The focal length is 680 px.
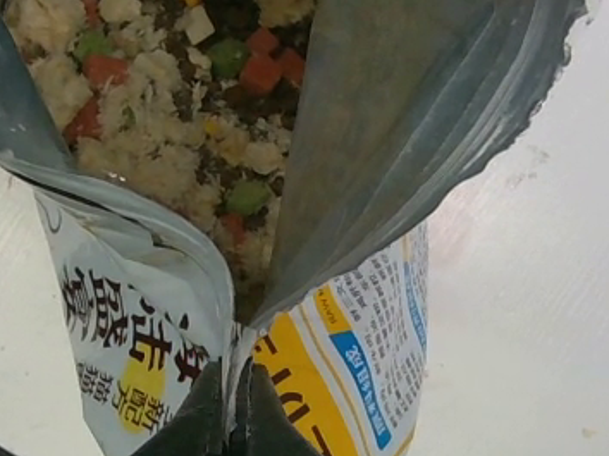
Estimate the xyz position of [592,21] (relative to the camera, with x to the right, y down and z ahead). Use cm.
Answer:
(16.3, -11.6, 40.2)

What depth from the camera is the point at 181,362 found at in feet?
0.558

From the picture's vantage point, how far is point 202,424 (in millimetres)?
102

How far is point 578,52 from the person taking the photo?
15.88 inches

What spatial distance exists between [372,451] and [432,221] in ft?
0.709

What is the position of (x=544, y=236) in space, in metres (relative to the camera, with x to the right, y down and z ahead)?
(0.144, 0.006, 0.415)

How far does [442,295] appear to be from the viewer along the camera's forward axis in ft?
1.353

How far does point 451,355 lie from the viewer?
16.47 inches

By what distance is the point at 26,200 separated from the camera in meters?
0.376

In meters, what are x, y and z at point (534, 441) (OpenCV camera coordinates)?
(0.148, 0.138, 0.433)

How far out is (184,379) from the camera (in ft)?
0.549

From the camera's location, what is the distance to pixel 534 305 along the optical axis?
420 mm

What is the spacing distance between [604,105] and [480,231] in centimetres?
10.1

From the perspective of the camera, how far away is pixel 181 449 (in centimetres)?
9.1

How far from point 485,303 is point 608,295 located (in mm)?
78

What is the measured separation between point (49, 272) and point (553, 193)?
0.300m
